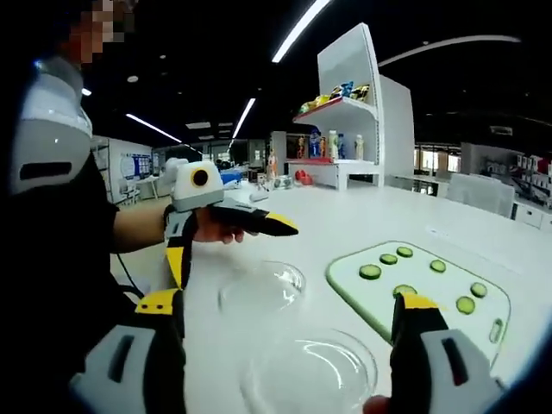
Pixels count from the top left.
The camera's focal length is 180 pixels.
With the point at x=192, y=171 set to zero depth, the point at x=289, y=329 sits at -6 cm.
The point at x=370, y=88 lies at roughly 98 cm from the camera.
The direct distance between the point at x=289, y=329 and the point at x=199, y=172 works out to 22 cm.
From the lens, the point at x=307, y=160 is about 119 cm away.
